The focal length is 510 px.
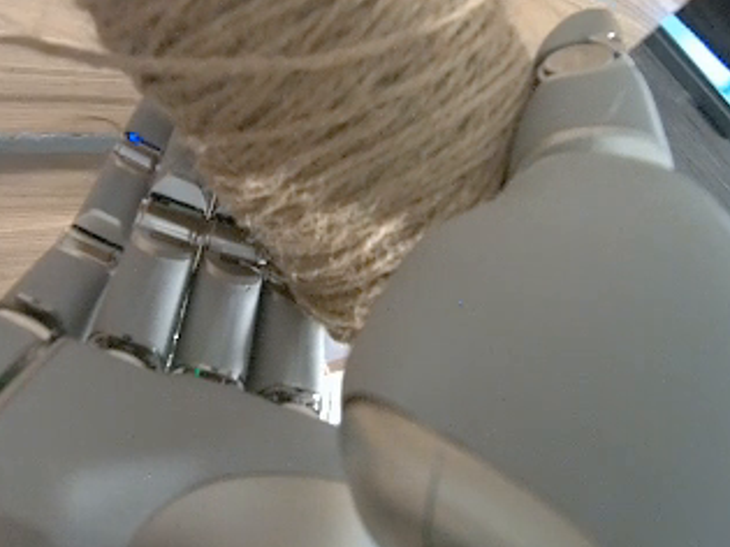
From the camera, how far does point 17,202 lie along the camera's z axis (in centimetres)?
34.3

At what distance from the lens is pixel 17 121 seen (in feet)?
0.933

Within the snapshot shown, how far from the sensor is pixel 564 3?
22.60 inches

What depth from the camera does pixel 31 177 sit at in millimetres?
331

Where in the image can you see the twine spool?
(300, 26)

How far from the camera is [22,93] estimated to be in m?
0.272
